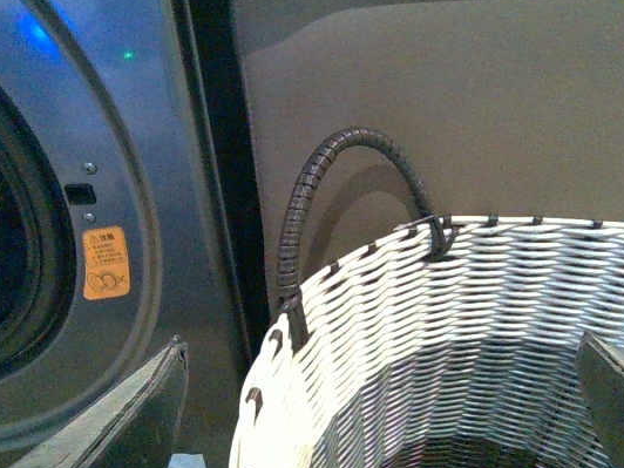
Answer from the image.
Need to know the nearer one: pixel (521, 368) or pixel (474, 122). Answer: pixel (474, 122)
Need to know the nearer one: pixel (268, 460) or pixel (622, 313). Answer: pixel (268, 460)
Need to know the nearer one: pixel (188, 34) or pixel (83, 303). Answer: pixel (188, 34)
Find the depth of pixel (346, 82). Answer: 30.2 centimeters
